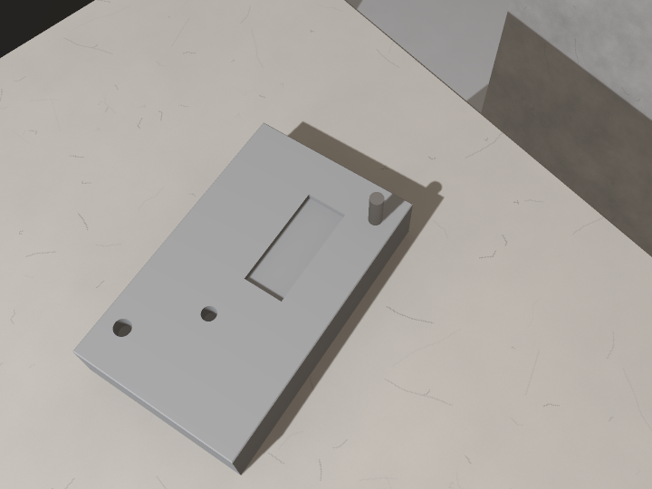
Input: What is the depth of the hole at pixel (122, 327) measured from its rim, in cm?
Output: roughly 0.8 cm
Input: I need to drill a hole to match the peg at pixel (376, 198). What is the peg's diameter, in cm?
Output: roughly 0.7 cm
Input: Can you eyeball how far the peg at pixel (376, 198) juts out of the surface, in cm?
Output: roughly 1.9 cm
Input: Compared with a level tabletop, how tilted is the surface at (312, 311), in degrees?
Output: roughly 0°
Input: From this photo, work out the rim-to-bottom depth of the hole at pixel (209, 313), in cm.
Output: roughly 0.8 cm
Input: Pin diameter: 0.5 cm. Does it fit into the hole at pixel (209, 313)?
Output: yes
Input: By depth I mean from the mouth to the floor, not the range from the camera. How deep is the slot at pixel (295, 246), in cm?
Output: roughly 0.3 cm
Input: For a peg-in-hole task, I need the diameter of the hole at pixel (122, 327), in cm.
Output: roughly 0.8 cm
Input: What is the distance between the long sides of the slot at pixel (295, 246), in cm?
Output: roughly 2.0 cm
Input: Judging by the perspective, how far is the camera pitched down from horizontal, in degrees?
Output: roughly 64°
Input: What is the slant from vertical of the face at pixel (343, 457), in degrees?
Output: roughly 90°
